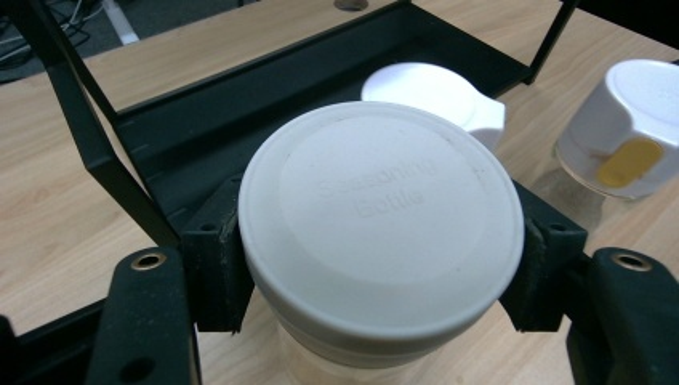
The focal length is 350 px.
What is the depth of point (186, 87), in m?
0.351
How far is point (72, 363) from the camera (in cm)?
6.3
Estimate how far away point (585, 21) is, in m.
0.470
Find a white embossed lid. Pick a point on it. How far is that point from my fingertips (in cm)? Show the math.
Where the fingertips would meet: at (370, 198), depth ≈ 11.2 cm
White embossed lid: at (380, 218), depth ≈ 7.2 cm
Ahead = object depth − fingertip depth = 7.2 − 11.2 = -4.0 cm
Right of the fingertips ≈ -0.1 cm
Down from the fingertips ≈ 0.3 cm
Distance = √(ahead² + right² + down²) = √((-4.0)² + (-0.1)² + 0.3²) = 4.0 cm
